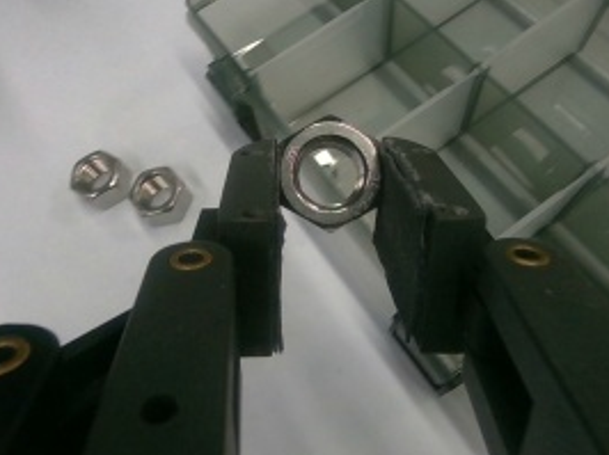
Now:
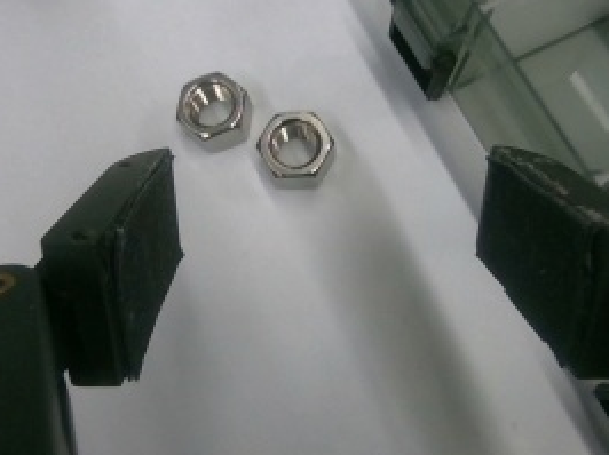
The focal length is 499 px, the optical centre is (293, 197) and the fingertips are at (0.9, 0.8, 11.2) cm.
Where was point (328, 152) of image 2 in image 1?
[180, 192]
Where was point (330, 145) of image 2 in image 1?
[182, 187]
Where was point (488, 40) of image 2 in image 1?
[258, 94]
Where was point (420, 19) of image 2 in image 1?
[221, 87]
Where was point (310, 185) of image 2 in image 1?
[176, 219]
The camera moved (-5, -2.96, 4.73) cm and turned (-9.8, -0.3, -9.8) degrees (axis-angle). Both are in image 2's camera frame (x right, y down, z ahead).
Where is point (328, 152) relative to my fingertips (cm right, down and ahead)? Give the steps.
In image 1: (180, 192)
Lens distortion: small
Corrected for the turn = (180, 192) rotated by (9.8, 0.3, 9.8) degrees = (190, 87)
Shift in x = 190 − 328 = -138 px
Pixels from centre = 190 − 293 = -103 px
Depth = (focal length × move right − pixels from centre × move ahead) / shift = (499 × (-5) − (-103) × 4.73) / (-138) = (-2495 − (-487.19)) / (-138) = -2007.81 / (-138) = 14.5 cm
Right of the camera = (x − centre x) × depth / focal length = (328 − 293) × 14.5 / 499 = 1.0 cm
Down from the camera = (y − centre y) × depth / focal length = (152 − 197) × 14.5 / 499 = -1.3 cm
Offset = (right, down, depth) − fingertips = (1.0, -1.3, 14.5) − (0.9, 0.8, 11.2) = (0.1, -2.1, 3.3) cm
Between the fingers? no
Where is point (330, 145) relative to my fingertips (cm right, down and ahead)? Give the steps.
In image 1: (182, 187)
Lens distortion: small
Corrected for the turn = (182, 187) rotated by (9.8, 0.3, 9.8) degrees = (193, 82)
Shift in x = 193 − 330 = -137 px
Pixels from centre = 193 − 293 = -100 px
Depth = (focal length × move right − pixels from centre × move ahead) / shift = (499 × (-5) − (-100) × 4.73) / (-137) = (-2495 − (-473)) / (-137) = -2022 / (-137) = 14.8 cm
Right of the camera = (x − centre x) × depth / focal length = (330 − 293) × 14.8 / 499 = 1.1 cm
Down from the camera = (y − centre y) × depth / focal length = (145 − 197) × 14.8 / 499 = -1.5 cm
Offset = (right, down, depth) − fingertips = (1.1, -1.5, 14.8) − (0.9, 0.8, 11.2) = (0.2, -2.3, 3.6) cm
Between the fingers? no
